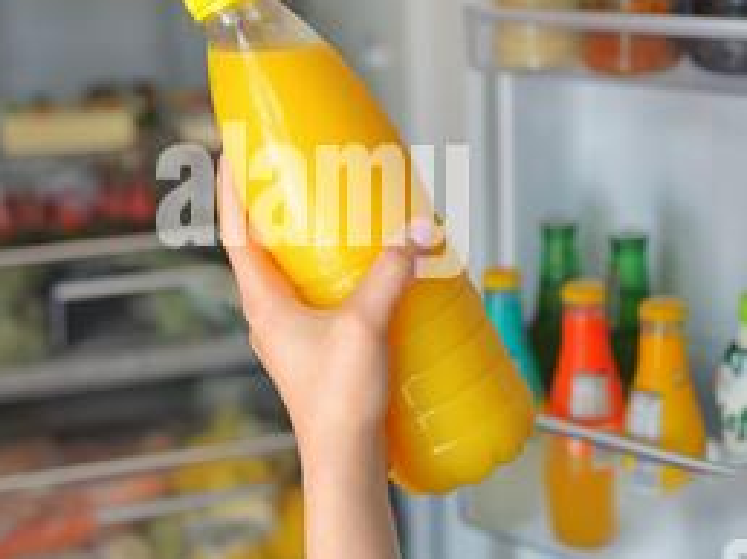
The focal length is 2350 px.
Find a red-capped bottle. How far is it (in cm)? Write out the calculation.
Pixel: (583, 409)
Endpoints: (583, 548), (586, 282)
Size in pixels = √((586 − 583)² + (548 − 282)²) = 266 px
True size ≈ 16.9 cm
Distance = focal length × true size / size in pixels = 2350 × 16.9 / 266 = 149.3 cm
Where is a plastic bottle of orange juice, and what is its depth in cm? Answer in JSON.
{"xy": [354, 221], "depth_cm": 108.5}
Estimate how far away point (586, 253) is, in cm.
160.0
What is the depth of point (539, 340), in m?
1.594
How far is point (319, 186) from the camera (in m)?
1.088
